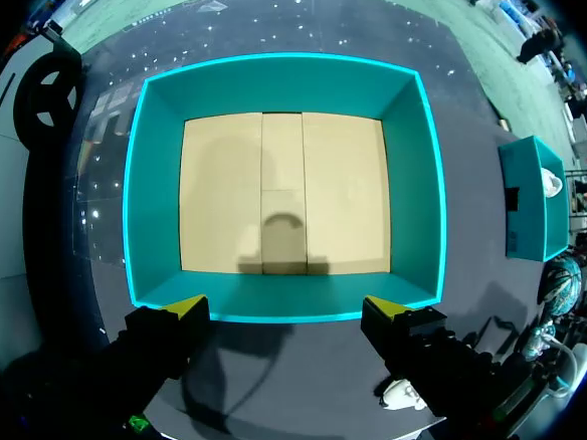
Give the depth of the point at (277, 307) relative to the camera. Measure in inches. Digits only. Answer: 8.3
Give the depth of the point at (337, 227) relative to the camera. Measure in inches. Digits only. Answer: 13.0
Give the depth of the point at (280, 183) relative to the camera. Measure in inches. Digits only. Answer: 12.9
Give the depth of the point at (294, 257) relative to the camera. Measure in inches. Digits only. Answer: 12.9
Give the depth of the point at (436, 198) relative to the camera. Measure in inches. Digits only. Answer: 8.1
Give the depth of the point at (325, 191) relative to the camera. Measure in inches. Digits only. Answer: 13.0
